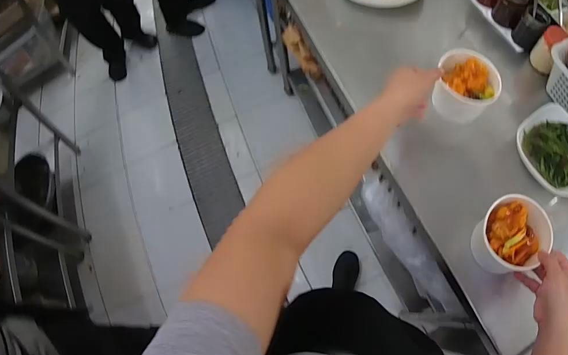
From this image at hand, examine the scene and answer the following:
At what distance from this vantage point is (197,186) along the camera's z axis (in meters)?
1.54

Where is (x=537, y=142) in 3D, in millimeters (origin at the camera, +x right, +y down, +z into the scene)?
(419, -54, 482)

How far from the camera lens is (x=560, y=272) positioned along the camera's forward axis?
0.33m

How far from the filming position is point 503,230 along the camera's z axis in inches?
16.04

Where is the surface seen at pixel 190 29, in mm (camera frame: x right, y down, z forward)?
(-584, -824, 1885)

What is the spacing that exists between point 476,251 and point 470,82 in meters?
0.27

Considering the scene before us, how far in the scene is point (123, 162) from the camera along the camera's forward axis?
5.266ft

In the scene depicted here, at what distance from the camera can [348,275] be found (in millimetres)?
1253

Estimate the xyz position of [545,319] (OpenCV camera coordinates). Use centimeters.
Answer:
(31.2, 19.2, 33.1)

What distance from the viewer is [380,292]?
4.219 ft

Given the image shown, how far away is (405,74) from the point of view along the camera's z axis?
0.42m

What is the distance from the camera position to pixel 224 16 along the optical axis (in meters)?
1.97

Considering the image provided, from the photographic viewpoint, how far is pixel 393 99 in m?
0.39
